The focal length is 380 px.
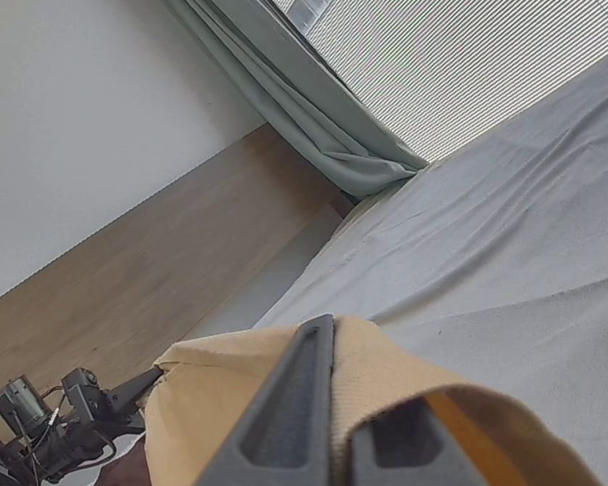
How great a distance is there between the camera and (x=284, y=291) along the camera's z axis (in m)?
1.254

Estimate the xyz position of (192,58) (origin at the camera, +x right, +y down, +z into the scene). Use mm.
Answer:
(-462, -707, 1353)

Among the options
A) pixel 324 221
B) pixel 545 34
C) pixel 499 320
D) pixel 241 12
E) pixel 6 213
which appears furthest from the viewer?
pixel 324 221

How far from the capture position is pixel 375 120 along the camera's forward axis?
1165mm

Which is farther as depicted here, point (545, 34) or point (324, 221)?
point (324, 221)

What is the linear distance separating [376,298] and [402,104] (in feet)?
2.452

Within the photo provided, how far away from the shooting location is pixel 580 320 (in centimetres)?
27.9

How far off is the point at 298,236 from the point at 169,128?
586 mm

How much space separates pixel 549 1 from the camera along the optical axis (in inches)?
27.11

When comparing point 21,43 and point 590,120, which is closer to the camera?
point 590,120

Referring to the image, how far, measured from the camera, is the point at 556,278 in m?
0.338

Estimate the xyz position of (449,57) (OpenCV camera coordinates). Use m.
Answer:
(0.423, -0.515, 0.944)

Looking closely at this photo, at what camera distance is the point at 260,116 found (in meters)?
1.411

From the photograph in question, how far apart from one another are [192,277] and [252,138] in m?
0.548

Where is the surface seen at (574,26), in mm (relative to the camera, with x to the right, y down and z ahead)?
(684, -496, 692)

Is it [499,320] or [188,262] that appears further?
[188,262]

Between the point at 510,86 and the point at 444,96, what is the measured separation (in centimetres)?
20.9

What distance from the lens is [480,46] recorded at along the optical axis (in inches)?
34.31

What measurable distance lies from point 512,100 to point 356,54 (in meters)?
0.522

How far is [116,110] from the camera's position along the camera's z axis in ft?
3.867

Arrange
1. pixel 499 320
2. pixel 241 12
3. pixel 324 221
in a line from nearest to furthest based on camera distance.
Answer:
pixel 499 320
pixel 241 12
pixel 324 221

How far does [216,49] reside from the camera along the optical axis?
126.1 cm

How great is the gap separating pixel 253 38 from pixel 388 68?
0.484 meters
